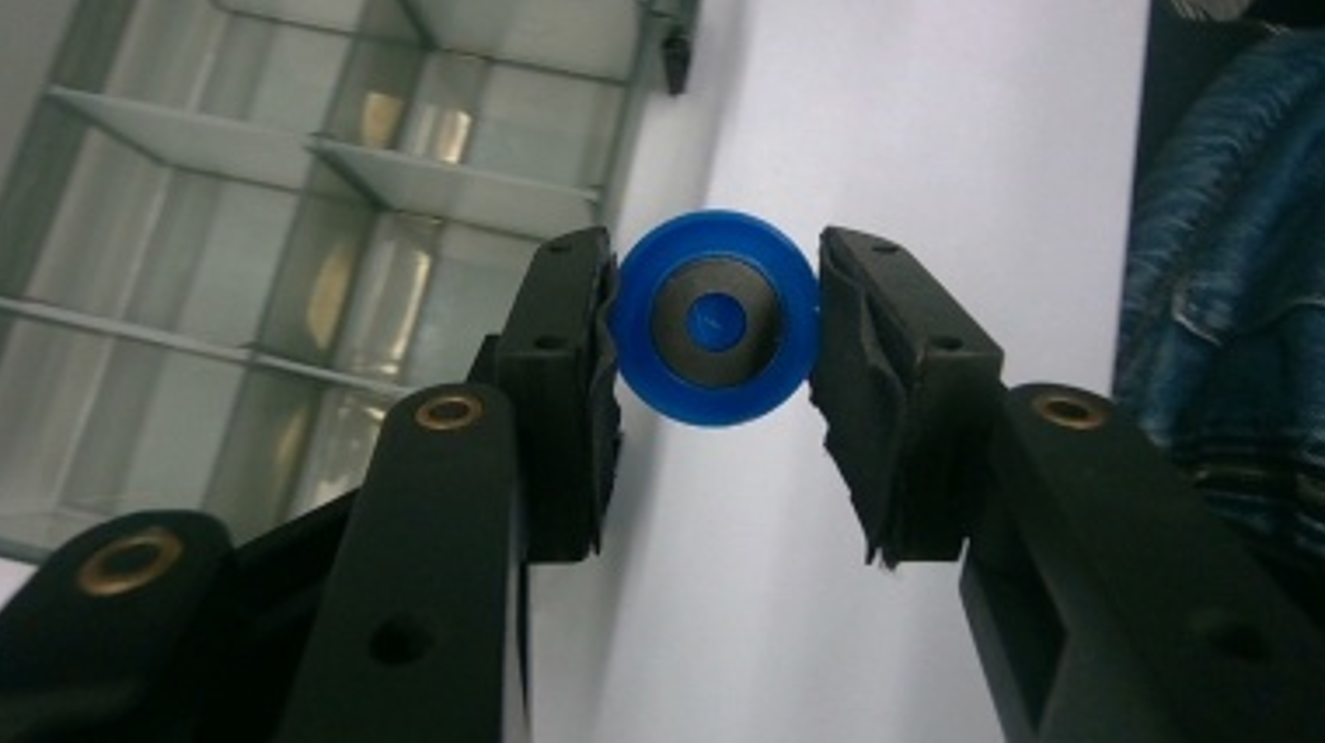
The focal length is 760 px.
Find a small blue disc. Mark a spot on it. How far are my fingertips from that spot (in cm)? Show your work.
Where the fingertips would meet: at (699, 291), depth ≈ 10.8 cm
Small blue disc: at (713, 319), depth ≈ 9.5 cm
Forward = object depth - fingertip depth = 9.5 - 10.8 = -1.3 cm
Right of the fingertips ≈ 0.1 cm
Down from the fingertips ≈ 0.4 cm
Total distance = sqrt(forward^2 + right^2 + down^2) = sqrt((-1.3)^2 + 0.1^2 + 0.4^2) = 1.4 cm
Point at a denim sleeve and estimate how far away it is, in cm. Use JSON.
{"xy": [1260, 378], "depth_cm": 21.4}
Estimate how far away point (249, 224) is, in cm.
20.6
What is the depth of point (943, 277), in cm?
20.0
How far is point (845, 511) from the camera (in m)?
0.189
